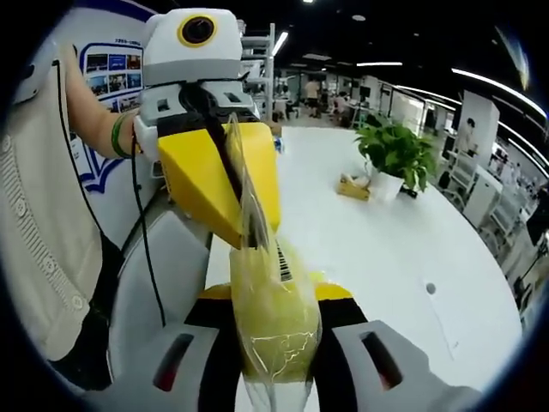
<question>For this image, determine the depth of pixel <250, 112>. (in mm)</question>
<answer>92</answer>
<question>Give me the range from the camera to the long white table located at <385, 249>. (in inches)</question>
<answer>18.5</answer>
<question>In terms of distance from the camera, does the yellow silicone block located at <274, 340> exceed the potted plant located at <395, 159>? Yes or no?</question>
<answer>no</answer>
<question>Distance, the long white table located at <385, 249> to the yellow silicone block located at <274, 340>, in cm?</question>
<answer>54.3</answer>
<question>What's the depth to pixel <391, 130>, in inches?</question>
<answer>20.8</answer>
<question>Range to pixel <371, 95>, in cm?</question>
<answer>453.3</answer>
